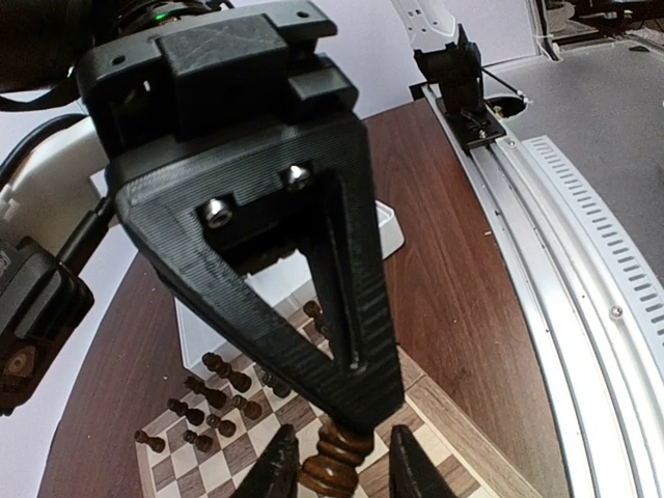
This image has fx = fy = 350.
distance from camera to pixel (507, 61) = 61.1 centimeters
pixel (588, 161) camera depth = 33.4 centimeters
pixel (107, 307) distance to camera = 63.4 centimeters
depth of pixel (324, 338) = 30.4 centimeters
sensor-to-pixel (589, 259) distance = 25.9 centimeters
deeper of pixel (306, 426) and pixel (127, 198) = Pixel (306, 426)
